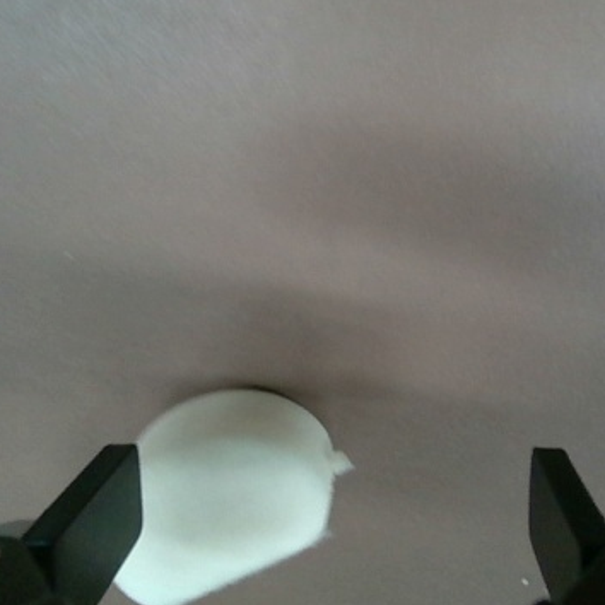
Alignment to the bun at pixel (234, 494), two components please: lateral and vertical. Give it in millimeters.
26 mm left, 4 mm down
